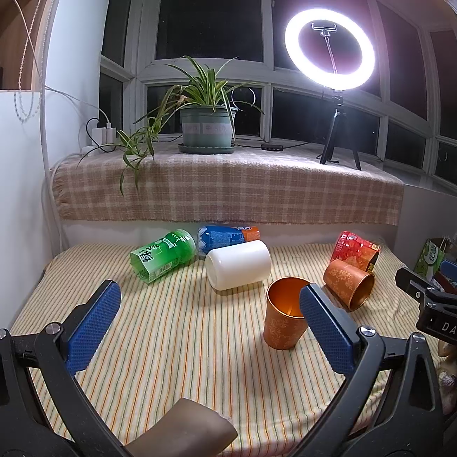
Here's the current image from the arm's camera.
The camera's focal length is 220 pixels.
Not the length, the width: how wide is the green bottle?
5.8cm

Give an estimate of the overall length of the green bottle.
12.6cm

What is the distance between the camera and the copper cup at column 286, row 326?
21.9cm

